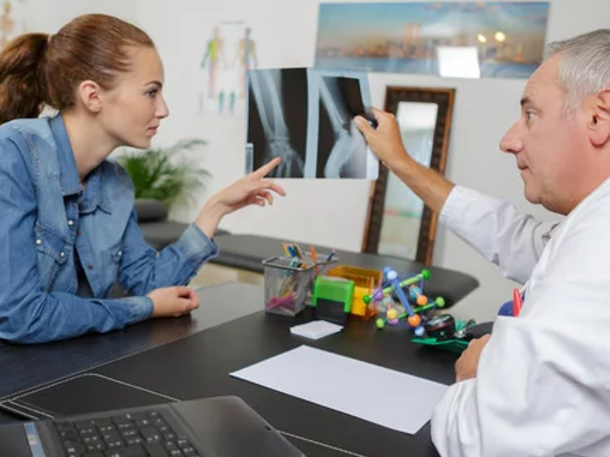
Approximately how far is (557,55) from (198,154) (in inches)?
144

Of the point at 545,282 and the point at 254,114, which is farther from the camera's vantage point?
the point at 254,114

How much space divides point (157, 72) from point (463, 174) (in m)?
2.44

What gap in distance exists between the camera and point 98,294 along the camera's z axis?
1480 millimetres

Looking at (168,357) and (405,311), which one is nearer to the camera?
(168,357)

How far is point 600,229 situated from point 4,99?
1265 mm

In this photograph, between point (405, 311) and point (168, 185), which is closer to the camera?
point (405, 311)

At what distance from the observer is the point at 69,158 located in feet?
4.64

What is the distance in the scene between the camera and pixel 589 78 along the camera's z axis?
1.00 metres

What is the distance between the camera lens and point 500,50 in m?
3.51

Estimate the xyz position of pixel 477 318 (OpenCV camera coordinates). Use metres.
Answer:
(0.97, 0.50, 3.72)

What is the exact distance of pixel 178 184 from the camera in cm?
448

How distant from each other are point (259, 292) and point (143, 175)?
2926 mm

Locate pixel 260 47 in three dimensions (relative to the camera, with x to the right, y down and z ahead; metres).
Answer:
(-0.28, -1.14, 4.22)

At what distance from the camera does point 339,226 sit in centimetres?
405

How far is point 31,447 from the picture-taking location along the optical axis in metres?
0.72

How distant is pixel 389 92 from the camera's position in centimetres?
383

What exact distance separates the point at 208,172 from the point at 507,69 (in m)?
2.03

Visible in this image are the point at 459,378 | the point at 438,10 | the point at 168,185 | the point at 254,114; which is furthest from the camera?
the point at 168,185

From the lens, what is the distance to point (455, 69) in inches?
143

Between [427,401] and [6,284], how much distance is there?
0.75 meters

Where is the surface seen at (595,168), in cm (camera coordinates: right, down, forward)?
(45, -9, 103)

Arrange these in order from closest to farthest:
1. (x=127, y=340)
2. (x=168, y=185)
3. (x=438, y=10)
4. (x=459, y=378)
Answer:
(x=459, y=378)
(x=127, y=340)
(x=438, y=10)
(x=168, y=185)
